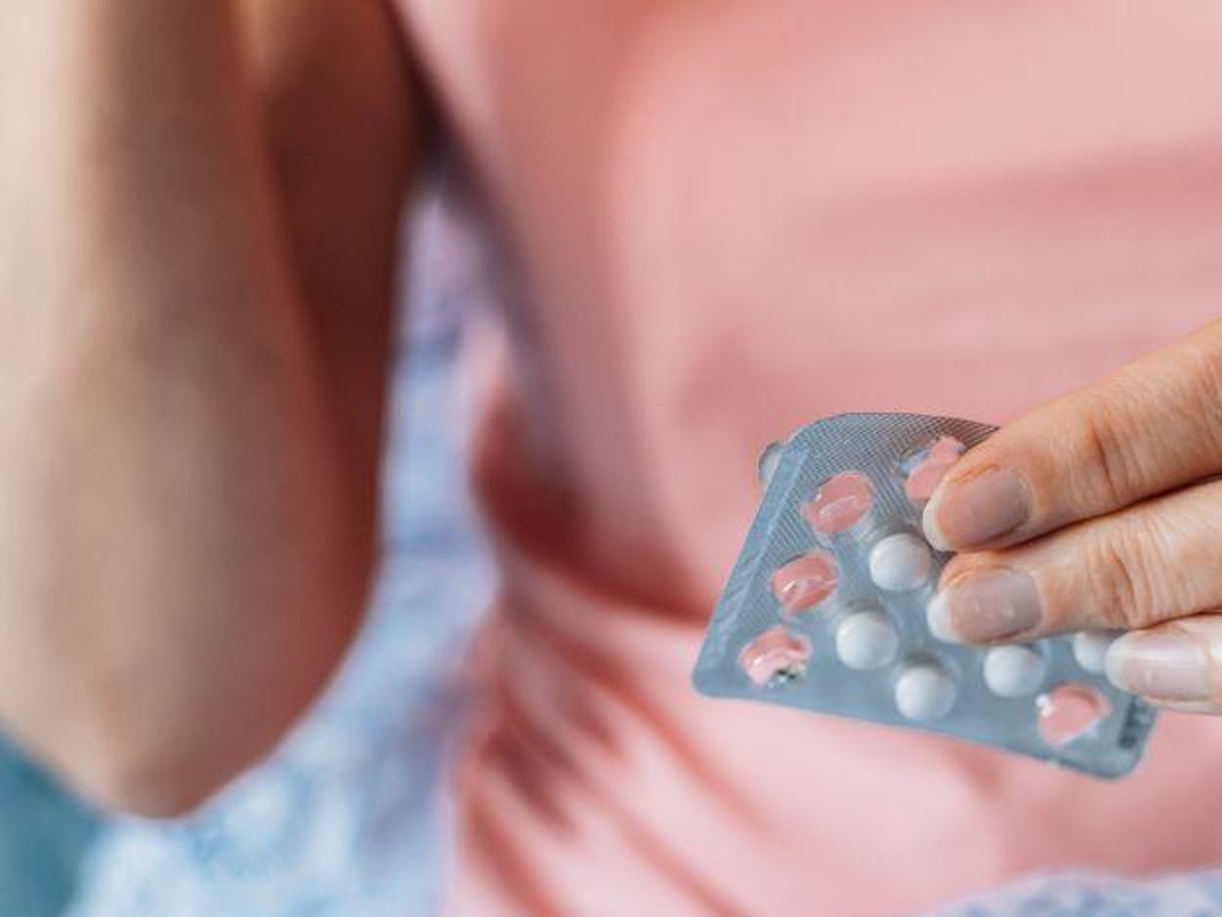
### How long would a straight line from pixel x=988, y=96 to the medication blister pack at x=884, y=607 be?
124 mm

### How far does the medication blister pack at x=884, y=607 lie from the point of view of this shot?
266 mm

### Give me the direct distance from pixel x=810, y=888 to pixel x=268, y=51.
160 mm

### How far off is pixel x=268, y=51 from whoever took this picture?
362 mm

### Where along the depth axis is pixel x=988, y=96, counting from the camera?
358 mm

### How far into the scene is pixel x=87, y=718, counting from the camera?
375 mm

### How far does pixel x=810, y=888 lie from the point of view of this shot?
374 mm

